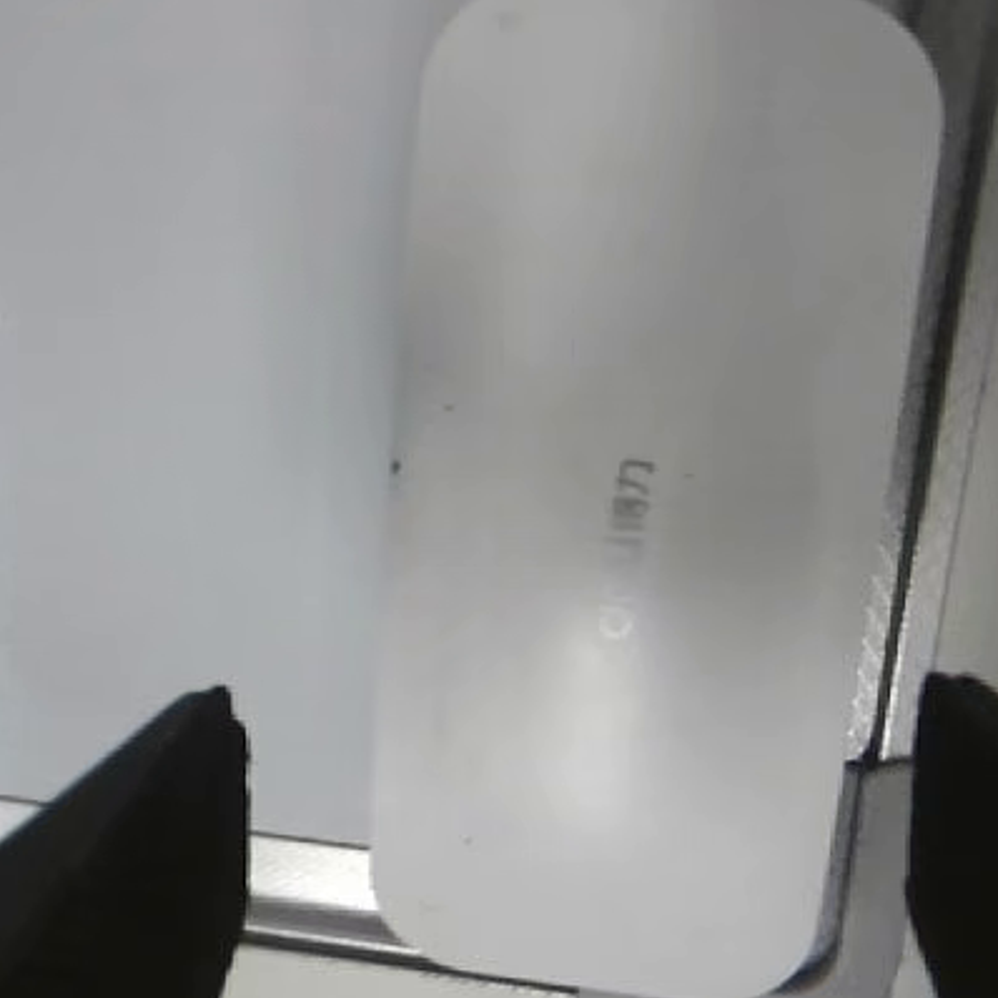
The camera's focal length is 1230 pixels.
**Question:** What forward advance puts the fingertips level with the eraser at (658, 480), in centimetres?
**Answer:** 5.1

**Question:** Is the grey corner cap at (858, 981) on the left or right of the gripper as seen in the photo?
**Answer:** right

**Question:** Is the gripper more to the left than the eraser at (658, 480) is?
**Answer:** Yes

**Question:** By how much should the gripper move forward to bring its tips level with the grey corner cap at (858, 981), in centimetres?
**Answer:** 4.1

